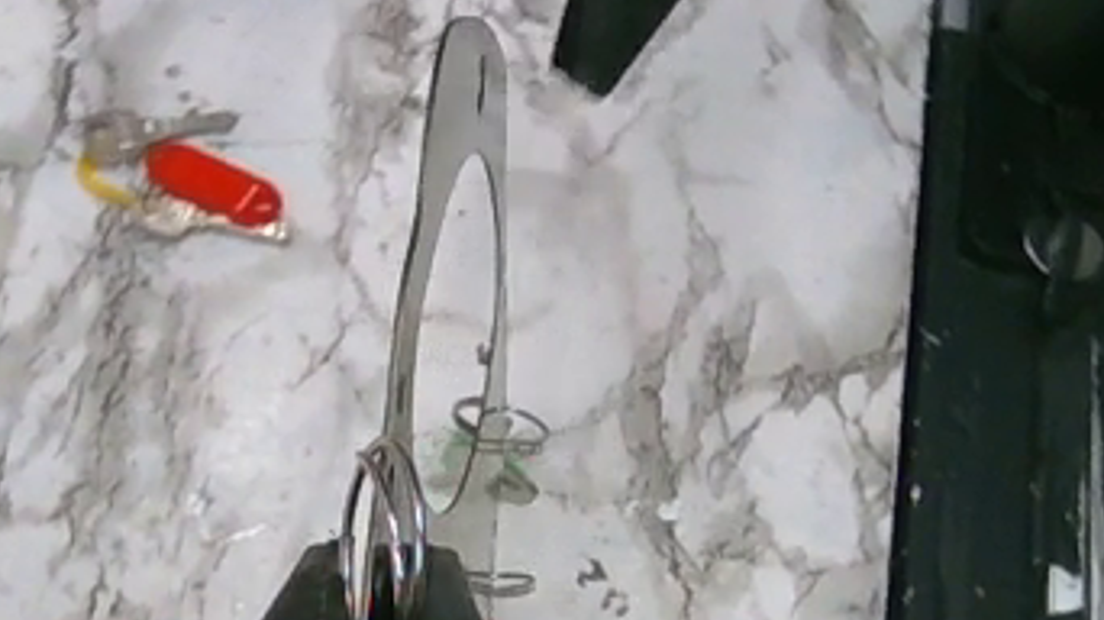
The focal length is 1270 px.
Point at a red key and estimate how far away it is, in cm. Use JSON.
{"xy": [185, 169], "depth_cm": 42.6}
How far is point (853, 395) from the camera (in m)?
0.42
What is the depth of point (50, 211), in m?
0.42
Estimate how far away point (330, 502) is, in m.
0.39
